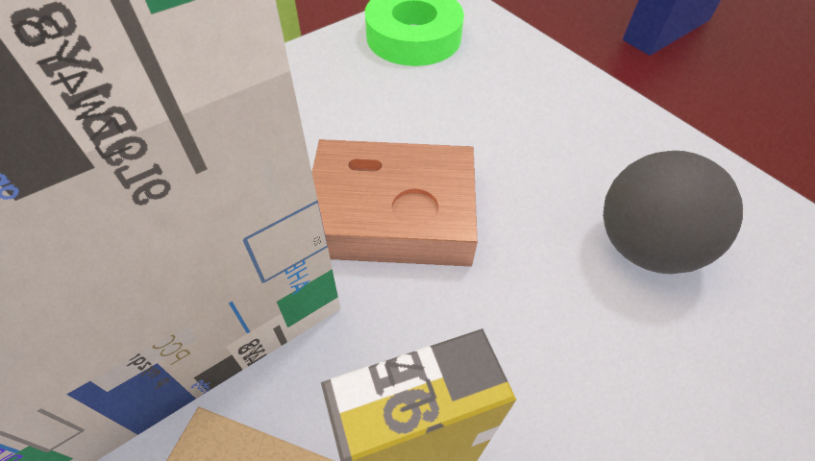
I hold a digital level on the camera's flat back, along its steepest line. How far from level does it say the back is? 36°
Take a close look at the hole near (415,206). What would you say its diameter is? 23mm
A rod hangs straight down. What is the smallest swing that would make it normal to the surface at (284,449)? 1°
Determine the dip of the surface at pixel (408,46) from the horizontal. 89°
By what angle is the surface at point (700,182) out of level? 11°
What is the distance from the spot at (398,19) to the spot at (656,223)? 243mm
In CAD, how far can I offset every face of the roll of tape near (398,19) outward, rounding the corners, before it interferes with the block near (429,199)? 97mm
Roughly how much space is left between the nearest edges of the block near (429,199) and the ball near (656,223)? 61mm
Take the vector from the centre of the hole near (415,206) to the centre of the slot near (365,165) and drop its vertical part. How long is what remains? 38mm
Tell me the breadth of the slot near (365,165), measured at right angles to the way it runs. 8mm
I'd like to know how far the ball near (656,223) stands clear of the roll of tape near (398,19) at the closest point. 155mm
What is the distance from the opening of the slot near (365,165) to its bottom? 8mm
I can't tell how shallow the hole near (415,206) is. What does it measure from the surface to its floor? 3mm
